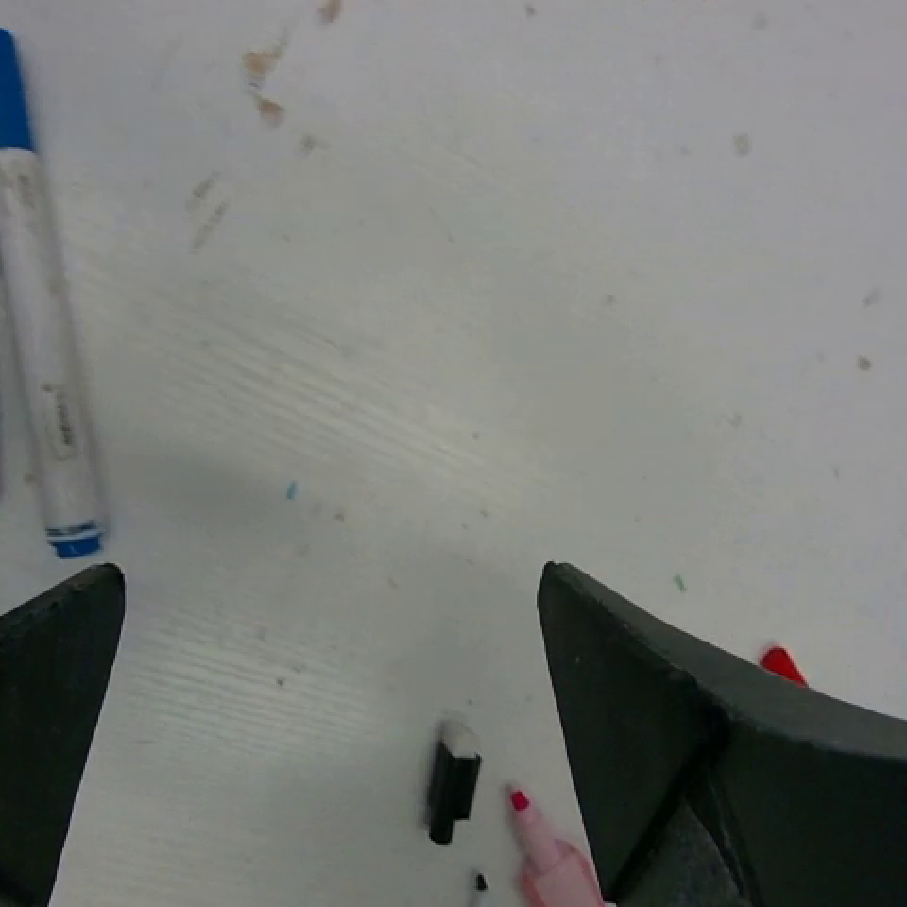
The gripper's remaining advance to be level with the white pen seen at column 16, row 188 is 10 cm.
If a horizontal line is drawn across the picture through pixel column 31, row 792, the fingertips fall above it.
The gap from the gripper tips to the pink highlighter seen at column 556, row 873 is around 19 cm.
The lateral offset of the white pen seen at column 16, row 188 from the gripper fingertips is 9 cm to the left.
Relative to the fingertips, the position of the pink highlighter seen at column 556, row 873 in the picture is lower.
